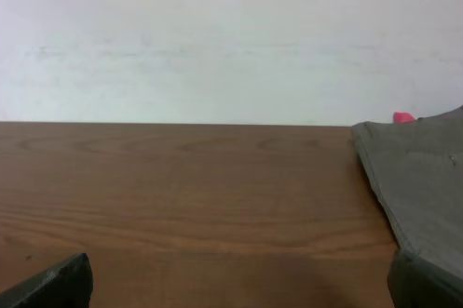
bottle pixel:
no bottle in view
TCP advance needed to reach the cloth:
27 centimeters
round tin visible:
no
